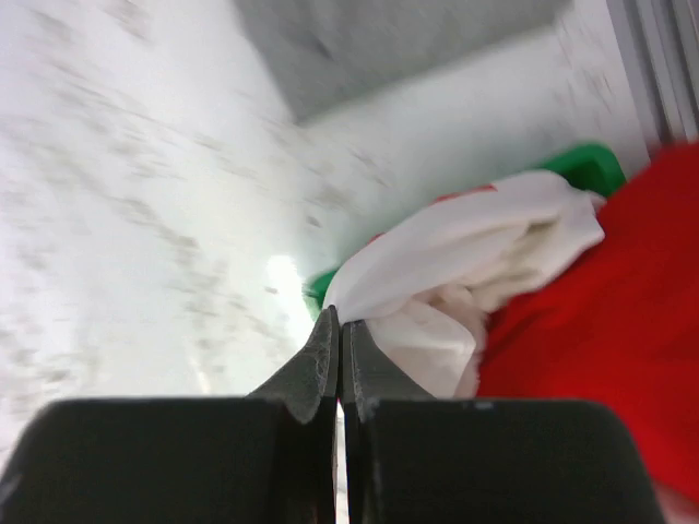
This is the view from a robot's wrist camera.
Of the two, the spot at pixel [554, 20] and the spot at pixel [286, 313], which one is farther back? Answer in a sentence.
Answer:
Given the spot at pixel [554, 20] and the spot at pixel [286, 313], the farther one from the lens is the spot at pixel [286, 313].
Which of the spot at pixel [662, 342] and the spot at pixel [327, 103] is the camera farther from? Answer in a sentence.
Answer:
Given the spot at pixel [662, 342] and the spot at pixel [327, 103], the farther one from the lens is the spot at pixel [327, 103].
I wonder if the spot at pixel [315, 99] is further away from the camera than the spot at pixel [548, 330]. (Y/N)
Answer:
Y.
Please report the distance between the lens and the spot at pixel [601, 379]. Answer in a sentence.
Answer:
The estimated depth of the spot at pixel [601, 379] from the camera is 21.3cm.
